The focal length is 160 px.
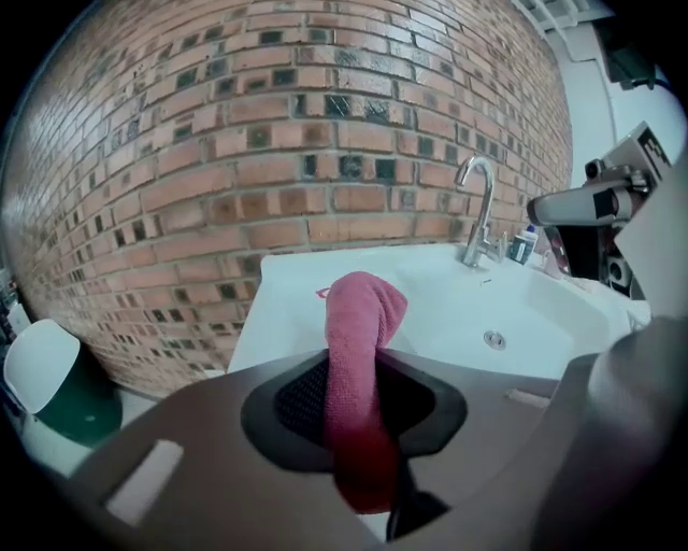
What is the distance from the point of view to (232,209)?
26.3 cm

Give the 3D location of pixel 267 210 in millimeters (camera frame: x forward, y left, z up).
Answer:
(281, 149, 119)

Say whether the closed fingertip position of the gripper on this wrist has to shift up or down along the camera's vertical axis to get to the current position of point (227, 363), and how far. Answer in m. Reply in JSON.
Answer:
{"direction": "down", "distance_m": 0.263}

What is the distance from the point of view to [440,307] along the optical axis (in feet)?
0.91

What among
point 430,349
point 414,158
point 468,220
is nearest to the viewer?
point 430,349

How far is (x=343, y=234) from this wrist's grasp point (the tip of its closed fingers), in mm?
266

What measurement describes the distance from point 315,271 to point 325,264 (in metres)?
0.03

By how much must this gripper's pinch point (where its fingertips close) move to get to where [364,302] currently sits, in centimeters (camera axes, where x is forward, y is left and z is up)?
(0.4, -0.6, 3.2)

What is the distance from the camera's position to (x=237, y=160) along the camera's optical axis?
0.23 metres

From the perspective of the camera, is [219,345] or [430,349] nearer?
[430,349]

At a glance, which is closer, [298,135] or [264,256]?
[298,135]

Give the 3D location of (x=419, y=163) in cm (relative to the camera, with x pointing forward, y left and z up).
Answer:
(29.8, -16.3, 24.0)

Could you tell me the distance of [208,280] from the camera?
311 mm

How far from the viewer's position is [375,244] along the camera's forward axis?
36.6cm

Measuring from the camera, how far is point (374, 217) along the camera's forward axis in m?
0.34

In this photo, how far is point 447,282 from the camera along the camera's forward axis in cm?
32.7

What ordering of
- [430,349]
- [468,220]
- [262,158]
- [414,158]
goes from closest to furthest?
[430,349], [262,158], [414,158], [468,220]

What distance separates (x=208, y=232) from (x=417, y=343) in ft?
1.42

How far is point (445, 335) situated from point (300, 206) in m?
0.34

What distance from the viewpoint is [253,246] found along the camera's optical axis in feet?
1.00

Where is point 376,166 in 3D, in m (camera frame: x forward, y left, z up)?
(0.287, -0.063, 0.212)

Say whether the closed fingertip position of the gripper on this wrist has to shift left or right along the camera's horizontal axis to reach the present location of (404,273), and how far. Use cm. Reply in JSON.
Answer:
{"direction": "right", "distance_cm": 12.3}

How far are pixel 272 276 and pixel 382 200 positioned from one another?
273 millimetres

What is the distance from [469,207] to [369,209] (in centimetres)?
30.6

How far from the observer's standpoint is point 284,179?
0.26 meters

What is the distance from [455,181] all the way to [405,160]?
11.0 cm

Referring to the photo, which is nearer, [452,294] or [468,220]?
[452,294]
